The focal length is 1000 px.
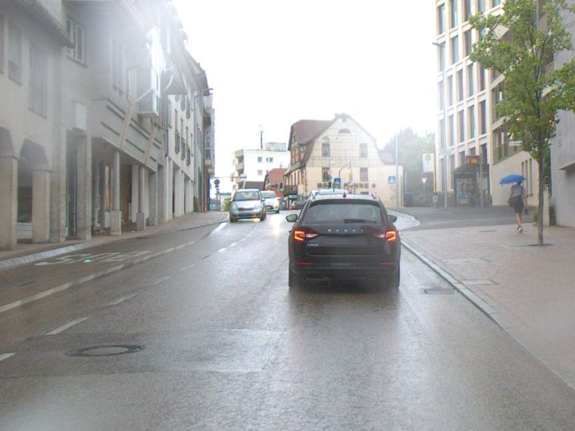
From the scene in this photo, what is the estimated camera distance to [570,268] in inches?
721

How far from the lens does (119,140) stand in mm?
37828

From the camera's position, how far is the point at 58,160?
3232cm

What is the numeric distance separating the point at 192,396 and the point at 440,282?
977cm

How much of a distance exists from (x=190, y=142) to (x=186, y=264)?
4061 cm

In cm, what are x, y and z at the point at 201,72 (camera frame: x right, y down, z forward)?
(-576, -918, 6768)

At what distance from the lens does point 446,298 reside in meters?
14.2

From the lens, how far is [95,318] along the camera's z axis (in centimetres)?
1311

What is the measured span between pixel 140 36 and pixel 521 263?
21.7 meters

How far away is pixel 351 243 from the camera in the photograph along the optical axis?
14.7 metres

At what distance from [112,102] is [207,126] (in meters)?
44.7

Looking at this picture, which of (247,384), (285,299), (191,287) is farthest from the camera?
(191,287)

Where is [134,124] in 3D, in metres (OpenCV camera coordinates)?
(-5.95, -3.39, 39.45)

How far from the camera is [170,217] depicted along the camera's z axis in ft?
171

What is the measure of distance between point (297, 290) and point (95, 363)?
6.22 meters

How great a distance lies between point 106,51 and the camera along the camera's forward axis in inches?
1381

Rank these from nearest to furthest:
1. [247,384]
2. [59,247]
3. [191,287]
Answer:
[247,384], [191,287], [59,247]

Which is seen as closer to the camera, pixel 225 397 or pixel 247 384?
pixel 225 397

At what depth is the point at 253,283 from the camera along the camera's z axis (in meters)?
17.0

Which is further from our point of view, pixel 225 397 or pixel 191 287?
pixel 191 287

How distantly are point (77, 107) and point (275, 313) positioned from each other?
2233 centimetres

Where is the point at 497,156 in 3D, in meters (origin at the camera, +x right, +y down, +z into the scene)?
(15.01, -4.02, 70.47)
